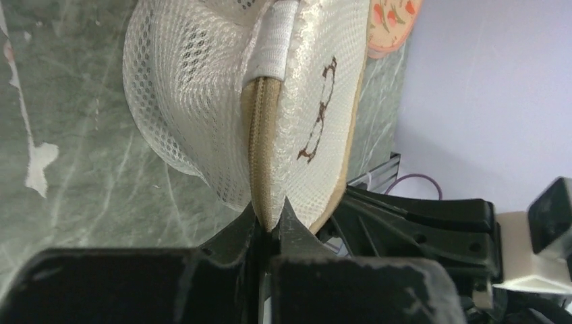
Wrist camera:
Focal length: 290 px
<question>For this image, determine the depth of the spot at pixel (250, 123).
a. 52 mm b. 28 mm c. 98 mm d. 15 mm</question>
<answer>c</answer>
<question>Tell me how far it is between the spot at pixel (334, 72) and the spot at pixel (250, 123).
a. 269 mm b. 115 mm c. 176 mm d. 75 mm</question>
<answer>d</answer>
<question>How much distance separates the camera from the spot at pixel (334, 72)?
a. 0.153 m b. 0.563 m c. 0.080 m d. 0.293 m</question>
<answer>a</answer>
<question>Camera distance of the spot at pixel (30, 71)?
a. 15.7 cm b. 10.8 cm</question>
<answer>a</answer>
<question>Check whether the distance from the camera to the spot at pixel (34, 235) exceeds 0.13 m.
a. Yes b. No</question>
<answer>a</answer>
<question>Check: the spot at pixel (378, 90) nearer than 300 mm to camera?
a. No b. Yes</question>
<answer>a</answer>
